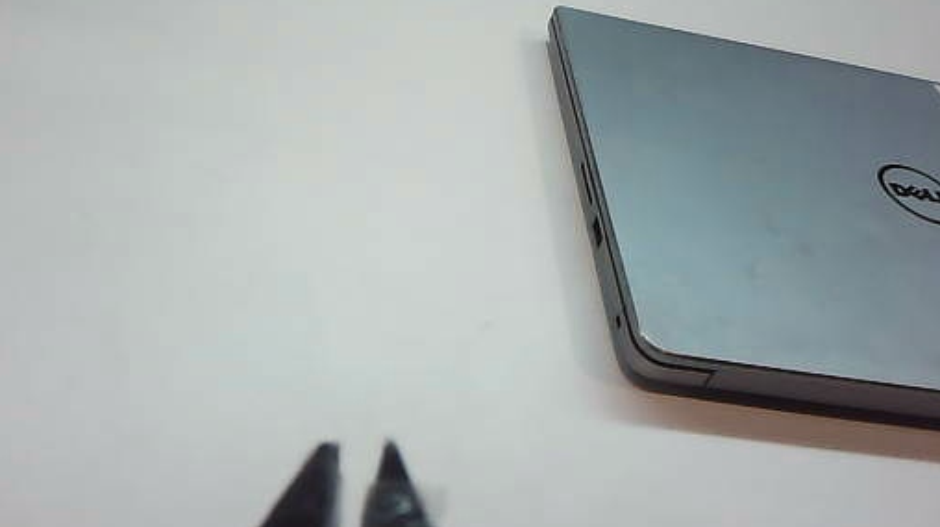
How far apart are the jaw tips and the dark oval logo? 37.0 cm
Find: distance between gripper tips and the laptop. 30.0 cm
